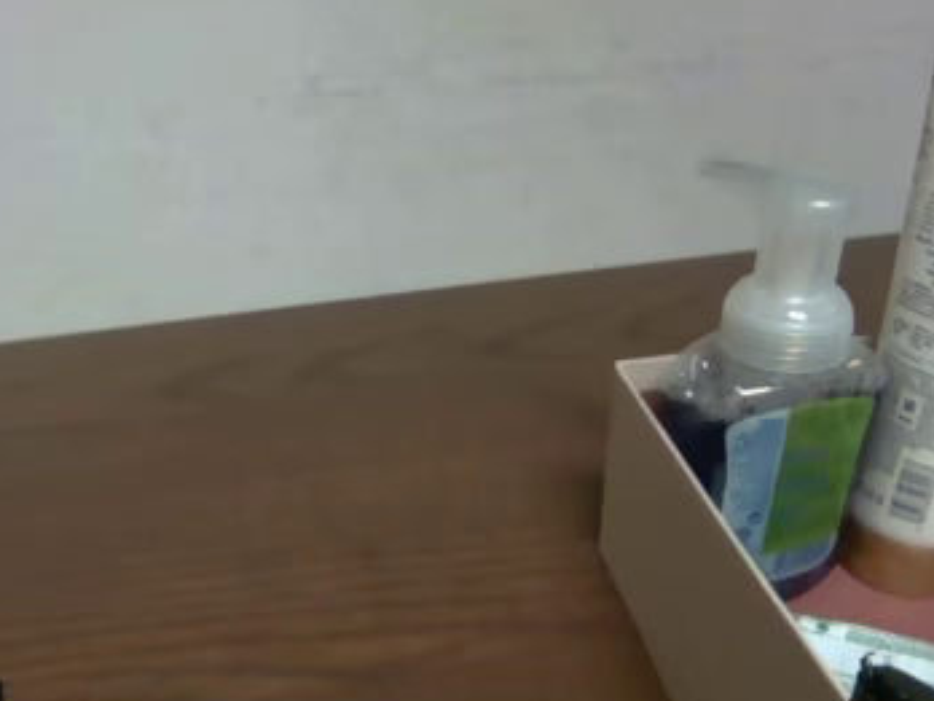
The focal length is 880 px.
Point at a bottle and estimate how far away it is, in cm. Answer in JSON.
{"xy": [771, 385], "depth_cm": 29.0}
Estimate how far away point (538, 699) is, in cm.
31.3
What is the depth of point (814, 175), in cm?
65.5
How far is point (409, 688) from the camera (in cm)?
32.0
